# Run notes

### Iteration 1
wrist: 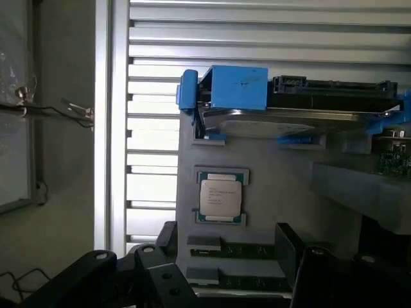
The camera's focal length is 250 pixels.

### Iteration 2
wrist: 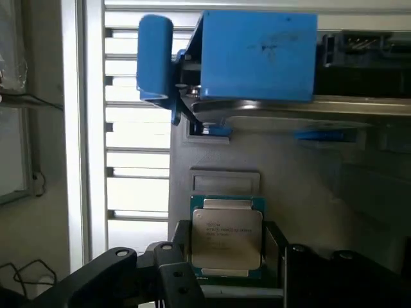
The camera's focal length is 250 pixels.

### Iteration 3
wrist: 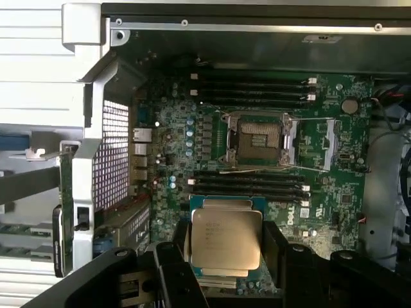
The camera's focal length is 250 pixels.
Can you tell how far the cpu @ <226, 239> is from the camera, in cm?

13.6 centimetres

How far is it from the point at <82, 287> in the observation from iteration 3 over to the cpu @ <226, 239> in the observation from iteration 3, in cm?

7.7 centimetres

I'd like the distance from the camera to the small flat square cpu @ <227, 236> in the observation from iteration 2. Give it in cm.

13.7 centimetres

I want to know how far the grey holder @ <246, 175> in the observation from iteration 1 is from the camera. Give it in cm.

26.1 centimetres

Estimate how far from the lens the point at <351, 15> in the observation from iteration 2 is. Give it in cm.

20.4 centimetres

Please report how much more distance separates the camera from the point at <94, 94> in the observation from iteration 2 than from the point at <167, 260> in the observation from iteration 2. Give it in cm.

12.6 centimetres

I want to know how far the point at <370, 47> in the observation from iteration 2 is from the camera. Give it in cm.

6.1 centimetres

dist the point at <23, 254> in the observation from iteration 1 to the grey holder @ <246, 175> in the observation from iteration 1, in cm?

130.6 centimetres

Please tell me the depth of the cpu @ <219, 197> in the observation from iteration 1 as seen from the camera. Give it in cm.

26.0 centimetres

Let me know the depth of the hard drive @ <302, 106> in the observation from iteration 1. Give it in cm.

12.1 centimetres

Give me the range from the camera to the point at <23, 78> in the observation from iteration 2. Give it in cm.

92.6 centimetres

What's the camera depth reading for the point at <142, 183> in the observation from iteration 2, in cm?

22.6 centimetres

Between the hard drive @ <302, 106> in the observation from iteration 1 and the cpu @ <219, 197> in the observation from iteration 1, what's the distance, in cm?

15.7 centimetres

